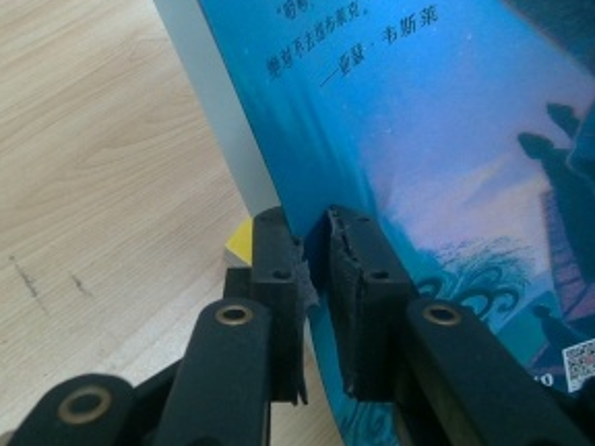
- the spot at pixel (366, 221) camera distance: 0.100 meters
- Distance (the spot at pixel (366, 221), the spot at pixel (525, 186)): 0.066 meters
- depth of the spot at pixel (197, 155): 0.277 meters
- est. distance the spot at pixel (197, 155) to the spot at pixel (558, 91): 0.204 meters
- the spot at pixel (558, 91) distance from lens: 0.121 meters
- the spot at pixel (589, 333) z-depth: 0.161 meters
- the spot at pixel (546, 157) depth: 0.133 meters
